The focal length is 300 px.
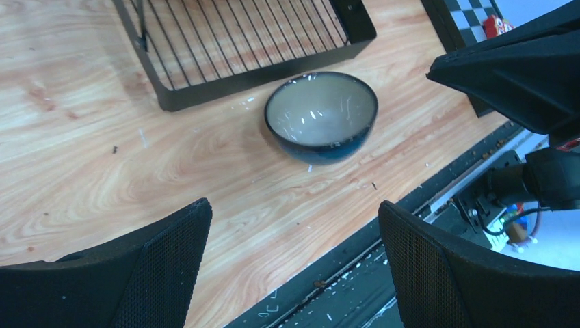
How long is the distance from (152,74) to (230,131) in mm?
100

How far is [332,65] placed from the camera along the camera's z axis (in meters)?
0.43

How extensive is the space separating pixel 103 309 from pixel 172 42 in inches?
13.72

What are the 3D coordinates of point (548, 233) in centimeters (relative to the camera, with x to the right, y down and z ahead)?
(45.9, 12.0, 52.7)

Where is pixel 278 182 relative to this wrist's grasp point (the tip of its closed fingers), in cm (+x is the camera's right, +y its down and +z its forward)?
(-1.9, 0.1, 20.8)

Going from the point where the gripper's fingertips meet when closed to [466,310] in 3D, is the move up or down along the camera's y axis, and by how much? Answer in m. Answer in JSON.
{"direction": "down", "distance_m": 0.017}

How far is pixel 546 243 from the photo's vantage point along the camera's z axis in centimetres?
51.7

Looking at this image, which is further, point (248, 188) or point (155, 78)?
point (248, 188)

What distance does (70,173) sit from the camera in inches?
10.90

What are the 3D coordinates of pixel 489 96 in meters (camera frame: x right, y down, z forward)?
(0.124, -0.045, 0.187)

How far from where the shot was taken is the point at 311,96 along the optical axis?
1.195ft

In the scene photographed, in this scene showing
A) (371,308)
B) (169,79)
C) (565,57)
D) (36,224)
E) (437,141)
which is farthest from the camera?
(437,141)

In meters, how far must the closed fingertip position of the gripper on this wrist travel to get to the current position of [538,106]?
0.16

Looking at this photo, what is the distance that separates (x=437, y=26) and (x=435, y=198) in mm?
330

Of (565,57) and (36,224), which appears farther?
(36,224)

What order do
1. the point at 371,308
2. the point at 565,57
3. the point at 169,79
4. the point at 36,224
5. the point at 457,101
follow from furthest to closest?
the point at 457,101
the point at 371,308
the point at 169,79
the point at 36,224
the point at 565,57

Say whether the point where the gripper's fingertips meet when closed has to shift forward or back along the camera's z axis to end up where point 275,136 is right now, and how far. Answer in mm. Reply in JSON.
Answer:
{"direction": "forward", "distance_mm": 171}

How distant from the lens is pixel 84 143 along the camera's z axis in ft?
0.94

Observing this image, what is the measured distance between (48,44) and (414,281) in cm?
38.6

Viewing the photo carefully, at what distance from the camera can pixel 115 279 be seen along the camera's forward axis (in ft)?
0.23

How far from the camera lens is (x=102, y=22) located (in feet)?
1.05

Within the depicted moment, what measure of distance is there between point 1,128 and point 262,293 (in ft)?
0.96

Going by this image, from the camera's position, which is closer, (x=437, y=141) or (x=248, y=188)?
(x=248, y=188)

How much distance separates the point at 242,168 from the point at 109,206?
0.14 meters

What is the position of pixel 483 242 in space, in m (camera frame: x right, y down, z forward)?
(0.299, 0.119, 0.464)

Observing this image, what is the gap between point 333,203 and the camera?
38.0 centimetres

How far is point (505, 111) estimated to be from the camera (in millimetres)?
188
